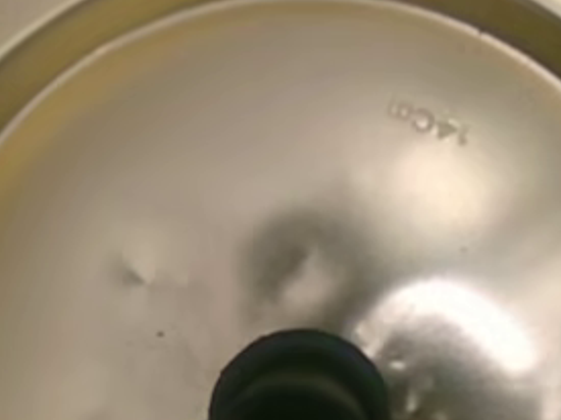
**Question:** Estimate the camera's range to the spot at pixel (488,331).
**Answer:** The spot at pixel (488,331) sits about 140 mm away.

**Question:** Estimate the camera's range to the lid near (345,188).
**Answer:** The lid near (345,188) sits about 144 mm away.

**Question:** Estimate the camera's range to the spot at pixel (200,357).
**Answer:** The spot at pixel (200,357) sits about 149 mm away.

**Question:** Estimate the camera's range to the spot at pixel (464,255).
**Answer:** The spot at pixel (464,255) sits about 140 mm away.

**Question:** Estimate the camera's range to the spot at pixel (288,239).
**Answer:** The spot at pixel (288,239) sits about 146 mm away.

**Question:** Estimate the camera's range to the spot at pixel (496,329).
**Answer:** The spot at pixel (496,329) sits about 139 mm away.

